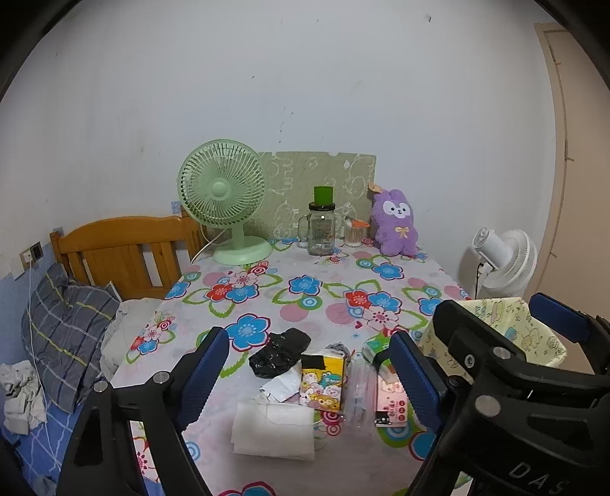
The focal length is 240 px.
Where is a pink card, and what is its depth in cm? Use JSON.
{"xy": [390, 404], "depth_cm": 24.4}
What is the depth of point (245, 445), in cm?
19.7
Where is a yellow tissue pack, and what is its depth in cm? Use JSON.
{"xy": [323, 381], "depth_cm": 24.2}
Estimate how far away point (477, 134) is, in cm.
60.7
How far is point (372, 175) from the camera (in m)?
0.69
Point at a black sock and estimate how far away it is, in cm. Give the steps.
Pixel: (280, 353)
Opposite edges: (266, 342), (294, 365)
Size in the image = sqrt((294 - 266)^2 + (365 - 342)^2) = 36 px
Physical size: about 5.0 cm
Distance = focal length * physical size / size in the image = 240 * 5.0 / 36 = 33.3 cm
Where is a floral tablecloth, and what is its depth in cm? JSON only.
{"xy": [305, 301], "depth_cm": 45.9}
